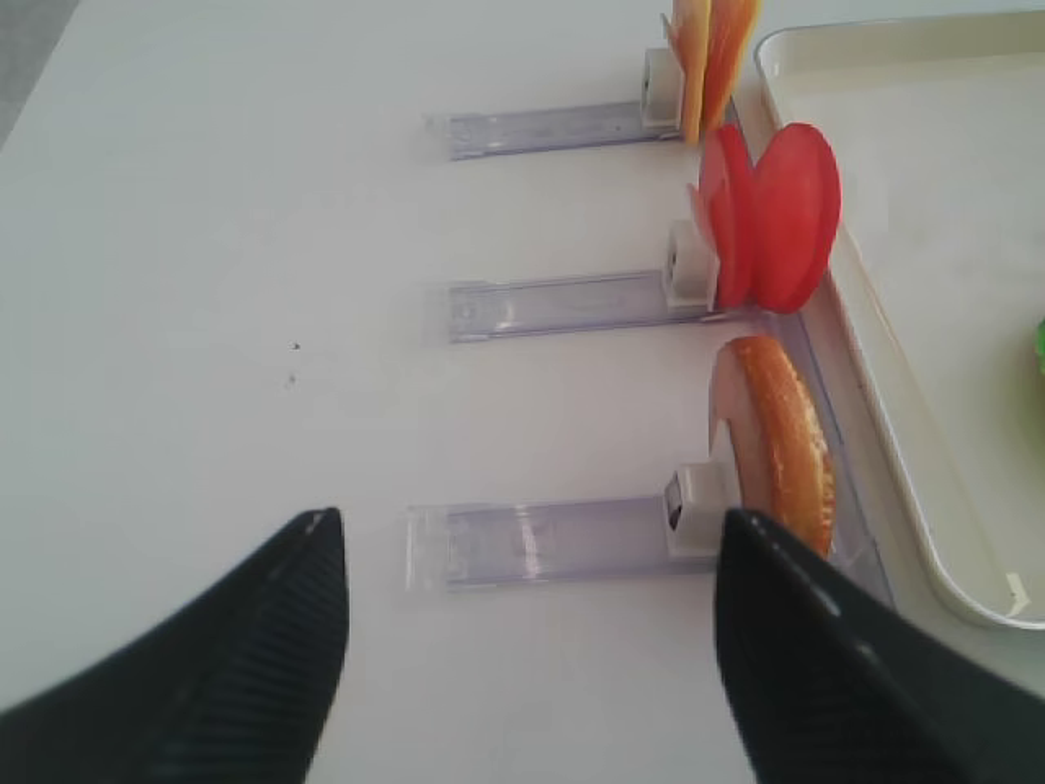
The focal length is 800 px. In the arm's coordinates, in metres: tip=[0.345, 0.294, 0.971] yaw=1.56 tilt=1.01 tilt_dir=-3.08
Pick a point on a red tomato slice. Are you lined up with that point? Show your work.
Red tomato slice: at (724, 203)
Going straight down, the gripper lands at: (589, 770)
Offset right in the picture: about 0.072 m
Offset up in the picture: about 0.204 m
Picture right, in the arm's axes = (cos(yaw), sin(yaw)) = (cos(1.56), sin(1.56)) = (0.011, 1.000)
Picture up, in the arm's axes = (-sin(yaw), cos(yaw)) = (-1.000, 0.011)
Move = offset right * picture right + offset up * picture up = 0.072 * (0.011, 1.000) + 0.204 * (-1.000, 0.011) = (-0.203, 0.074) m
Goal = tip + move = (0.345, 0.294) + (-0.203, 0.074) = (0.142, 0.368) m
Length of the move = sqrt((-0.203)^2 + 0.074^2) = 0.216 m
Lined up (within 0.02 m)? 0.216 >= 0.02, so no
